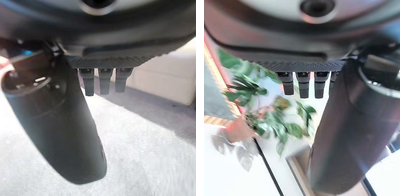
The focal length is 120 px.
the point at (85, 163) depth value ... 6.4cm
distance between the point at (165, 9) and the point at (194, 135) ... 63.8cm
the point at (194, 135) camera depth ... 52.4cm
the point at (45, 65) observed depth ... 5.2cm
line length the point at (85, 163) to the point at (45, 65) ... 5.2cm
